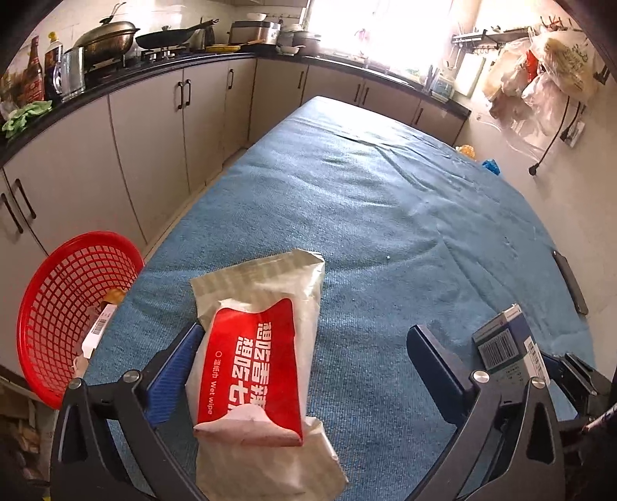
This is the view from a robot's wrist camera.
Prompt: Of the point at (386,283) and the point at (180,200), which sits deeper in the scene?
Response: the point at (180,200)

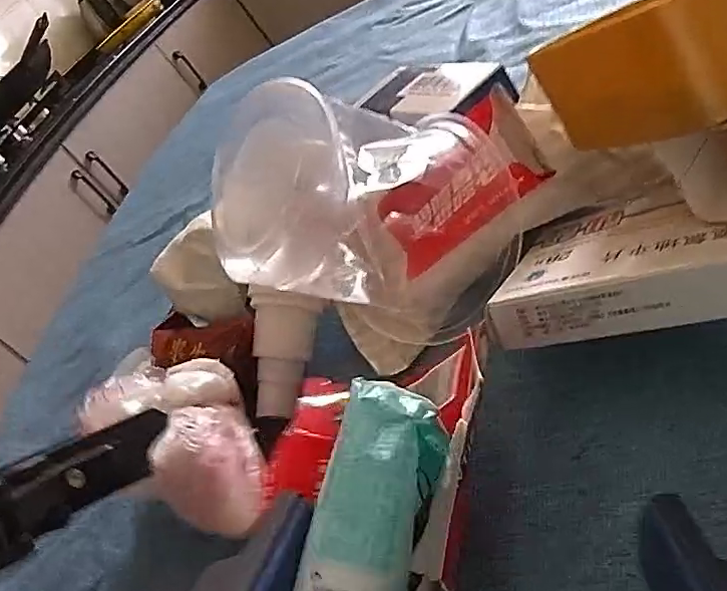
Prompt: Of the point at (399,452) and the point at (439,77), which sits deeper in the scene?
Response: the point at (439,77)

